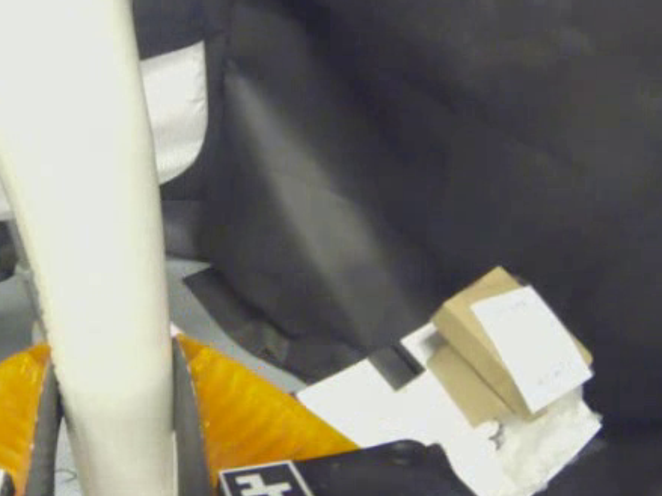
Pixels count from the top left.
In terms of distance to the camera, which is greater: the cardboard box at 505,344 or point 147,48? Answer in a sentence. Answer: The cardboard box at 505,344 is the farther one.
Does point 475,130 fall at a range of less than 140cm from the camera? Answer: yep
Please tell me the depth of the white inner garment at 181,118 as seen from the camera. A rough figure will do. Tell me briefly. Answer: Roughly 53cm from the viewpoint.
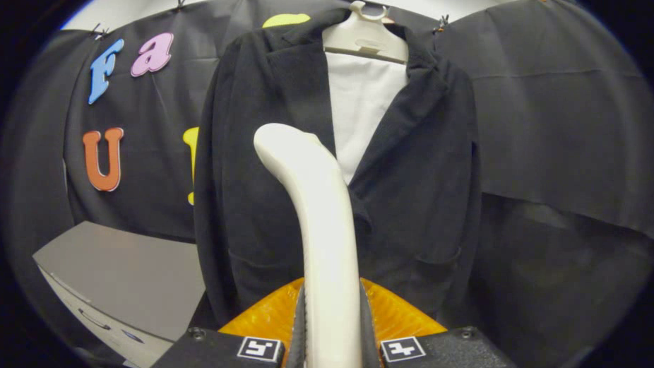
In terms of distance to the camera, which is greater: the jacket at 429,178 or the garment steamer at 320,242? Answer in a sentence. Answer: The jacket is the farther one.
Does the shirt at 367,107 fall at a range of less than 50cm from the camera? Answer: yep
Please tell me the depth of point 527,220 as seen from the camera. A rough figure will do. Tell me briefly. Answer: Roughly 38cm from the viewpoint.
